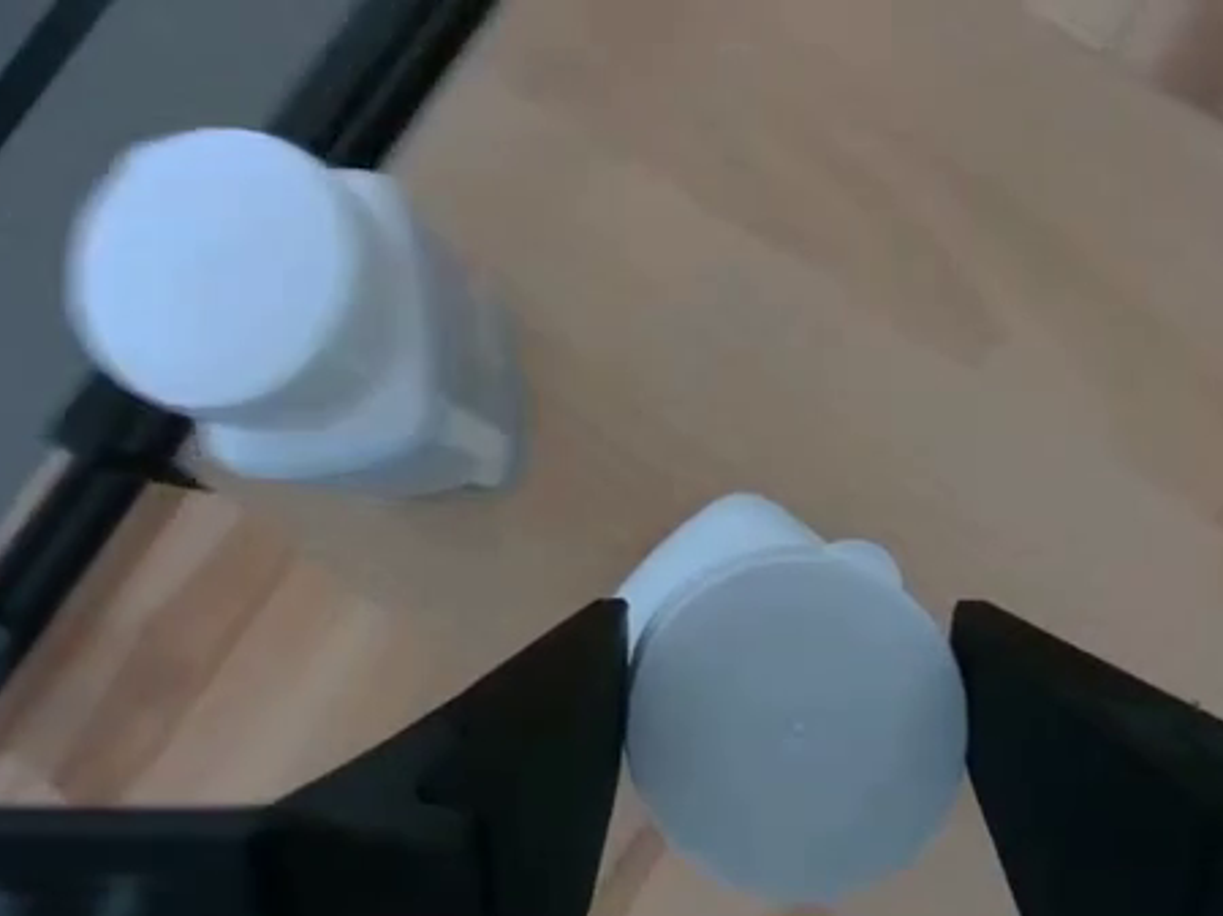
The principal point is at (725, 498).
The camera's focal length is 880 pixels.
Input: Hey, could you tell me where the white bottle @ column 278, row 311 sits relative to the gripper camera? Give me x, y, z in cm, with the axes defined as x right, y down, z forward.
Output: [-5.9, -2.5, 11.6]
